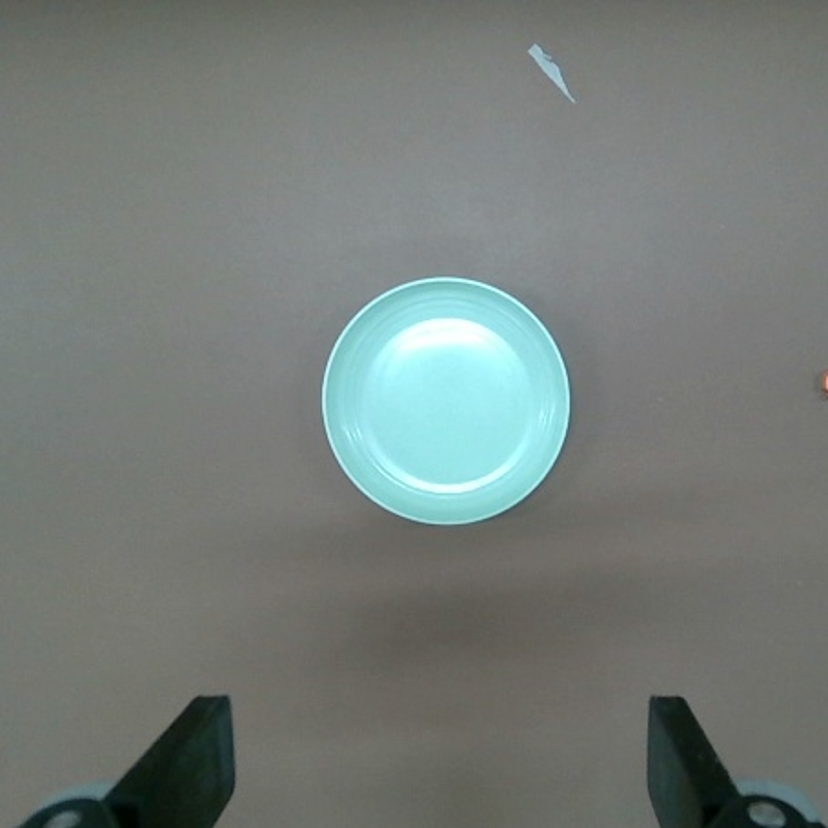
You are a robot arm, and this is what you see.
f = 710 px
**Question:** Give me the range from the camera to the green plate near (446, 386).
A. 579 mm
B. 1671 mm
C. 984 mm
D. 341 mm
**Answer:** A

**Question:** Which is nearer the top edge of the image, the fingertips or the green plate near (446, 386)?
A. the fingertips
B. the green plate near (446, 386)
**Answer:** B

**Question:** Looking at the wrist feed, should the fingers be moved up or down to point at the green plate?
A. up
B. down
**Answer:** A

